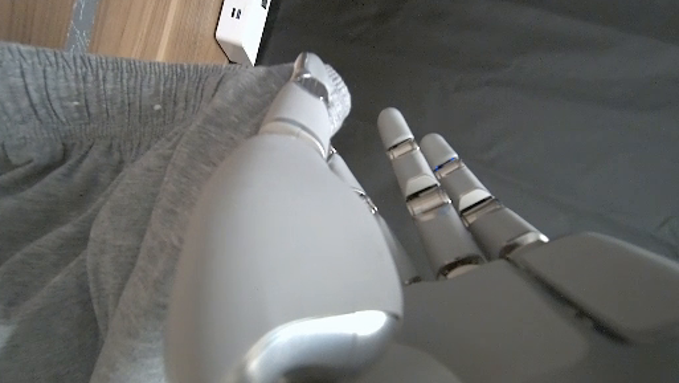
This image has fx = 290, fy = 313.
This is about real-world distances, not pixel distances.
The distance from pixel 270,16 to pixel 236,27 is 91 mm.
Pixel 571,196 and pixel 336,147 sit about 364 mm from each other.
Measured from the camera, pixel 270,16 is 505 mm away.
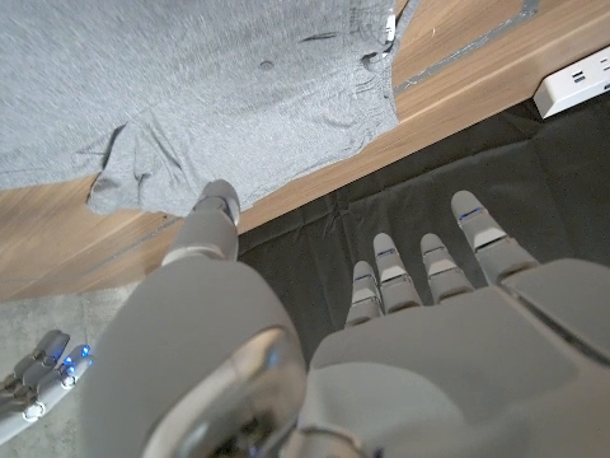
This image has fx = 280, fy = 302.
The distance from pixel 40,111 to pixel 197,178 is 190 mm.
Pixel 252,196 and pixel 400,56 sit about 327 mm from each other.
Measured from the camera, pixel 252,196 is 543 mm away.
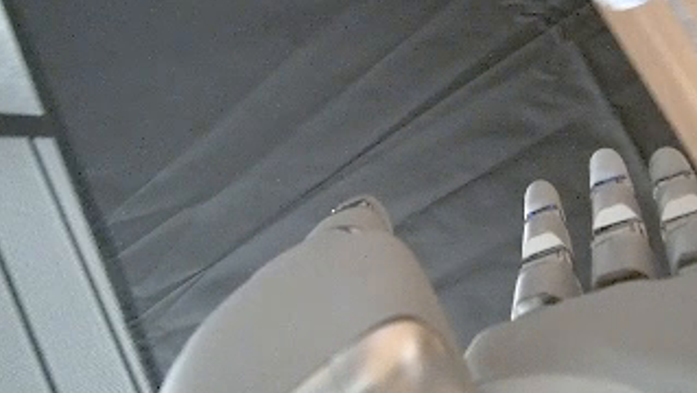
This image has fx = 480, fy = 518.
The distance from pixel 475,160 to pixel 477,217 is 66 mm.
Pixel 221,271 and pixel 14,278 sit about 933 mm from each other.
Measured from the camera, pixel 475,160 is 590 mm away.
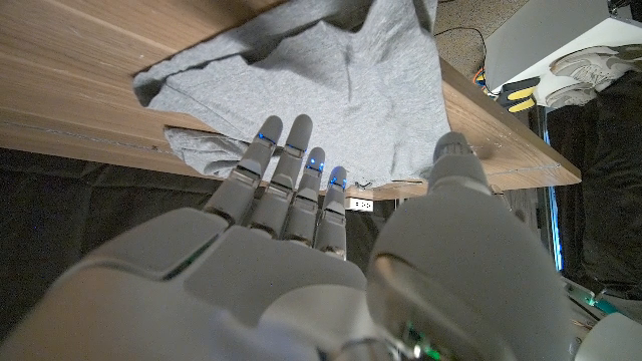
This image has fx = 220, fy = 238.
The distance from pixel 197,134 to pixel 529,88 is 1630 mm.
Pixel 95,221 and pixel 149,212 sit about 117 mm from each other.
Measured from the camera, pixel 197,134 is 346 mm away.
